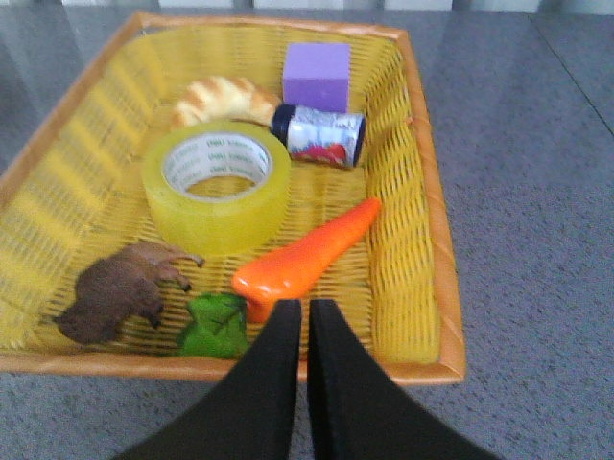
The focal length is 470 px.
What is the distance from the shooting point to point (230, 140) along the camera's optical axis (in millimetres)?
387

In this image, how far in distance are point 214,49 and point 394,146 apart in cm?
22.0

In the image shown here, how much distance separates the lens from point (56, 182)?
1.114ft

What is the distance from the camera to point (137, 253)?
325 mm

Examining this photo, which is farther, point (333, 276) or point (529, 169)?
point (529, 169)

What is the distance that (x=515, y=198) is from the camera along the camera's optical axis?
41.6 cm

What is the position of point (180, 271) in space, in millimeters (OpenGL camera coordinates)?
(-89, -38, -343)

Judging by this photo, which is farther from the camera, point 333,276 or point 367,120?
point 367,120

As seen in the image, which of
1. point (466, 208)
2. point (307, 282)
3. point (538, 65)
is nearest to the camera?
point (307, 282)

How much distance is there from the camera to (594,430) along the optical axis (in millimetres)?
287

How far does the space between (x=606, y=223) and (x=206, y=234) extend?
33.0 centimetres

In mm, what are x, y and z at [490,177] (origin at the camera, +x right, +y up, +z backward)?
(170, 38, -433)

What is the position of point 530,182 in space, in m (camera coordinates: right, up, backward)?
(0.204, 0.033, -0.430)

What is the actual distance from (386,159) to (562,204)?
160 mm

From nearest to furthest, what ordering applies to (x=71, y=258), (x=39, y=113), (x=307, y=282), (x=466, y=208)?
1. (x=307, y=282)
2. (x=71, y=258)
3. (x=466, y=208)
4. (x=39, y=113)

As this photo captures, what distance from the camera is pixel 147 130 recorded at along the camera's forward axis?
0.447 metres

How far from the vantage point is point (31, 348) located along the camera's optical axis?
285 mm

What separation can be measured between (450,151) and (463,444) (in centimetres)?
42.2

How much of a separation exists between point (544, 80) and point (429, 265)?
373mm

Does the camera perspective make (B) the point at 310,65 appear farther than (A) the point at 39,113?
No

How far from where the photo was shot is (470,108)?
503 millimetres

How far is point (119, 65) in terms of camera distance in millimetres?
432

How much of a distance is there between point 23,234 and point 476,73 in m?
0.485
